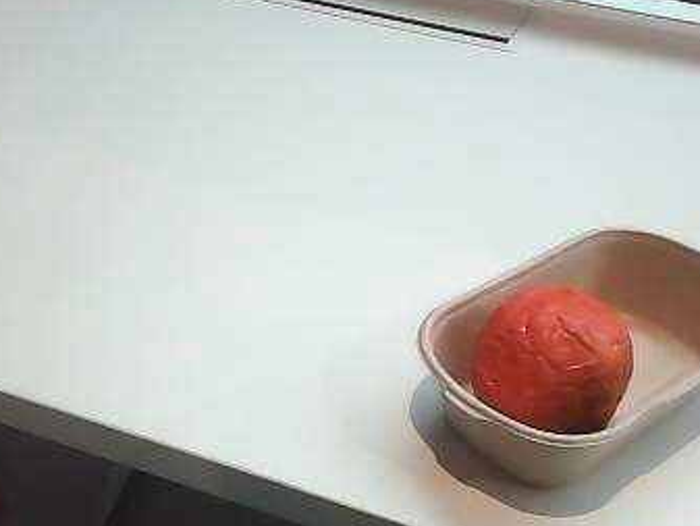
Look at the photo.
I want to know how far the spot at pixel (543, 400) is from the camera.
41 cm.
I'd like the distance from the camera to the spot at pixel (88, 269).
55 cm.
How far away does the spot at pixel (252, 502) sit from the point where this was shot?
43 cm.
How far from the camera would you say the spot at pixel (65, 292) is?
53 cm.
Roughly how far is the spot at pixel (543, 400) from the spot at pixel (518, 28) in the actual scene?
57 cm.
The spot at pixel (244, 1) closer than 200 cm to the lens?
Yes.
